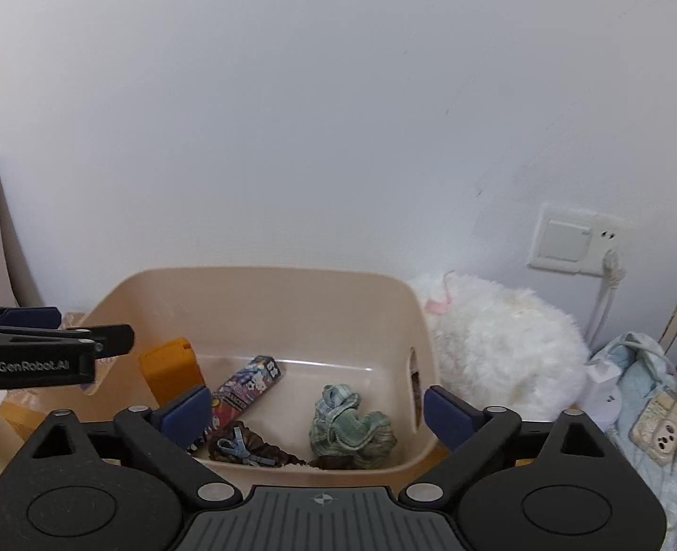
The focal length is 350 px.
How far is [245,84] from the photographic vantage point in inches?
12.52

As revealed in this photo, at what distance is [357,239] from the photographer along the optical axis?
407mm

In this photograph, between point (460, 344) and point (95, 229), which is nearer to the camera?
point (460, 344)

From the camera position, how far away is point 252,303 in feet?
1.152

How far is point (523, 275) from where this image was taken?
421 millimetres

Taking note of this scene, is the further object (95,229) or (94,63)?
(95,229)

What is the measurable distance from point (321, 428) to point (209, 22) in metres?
0.415

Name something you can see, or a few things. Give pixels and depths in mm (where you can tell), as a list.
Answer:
- blue bow [243,451]: 262 mm
- crumpled green plaid cloth [351,423]
- white fluffy plush [500,340]: 246 mm
- long cartoon-printed box [244,390]: 321 mm

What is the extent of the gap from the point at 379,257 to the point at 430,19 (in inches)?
10.99

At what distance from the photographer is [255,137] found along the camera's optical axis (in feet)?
1.144

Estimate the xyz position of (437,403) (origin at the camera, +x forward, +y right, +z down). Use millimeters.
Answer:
(118, 36, 46)

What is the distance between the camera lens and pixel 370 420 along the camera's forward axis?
0.279m

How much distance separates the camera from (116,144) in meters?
0.346

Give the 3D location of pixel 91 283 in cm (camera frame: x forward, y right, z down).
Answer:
(45.3, -38.5, 0.4)

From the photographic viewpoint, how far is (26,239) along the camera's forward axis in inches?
16.17

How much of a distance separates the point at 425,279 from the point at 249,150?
0.792ft

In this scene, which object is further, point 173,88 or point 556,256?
point 556,256

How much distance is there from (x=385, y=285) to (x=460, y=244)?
139 mm
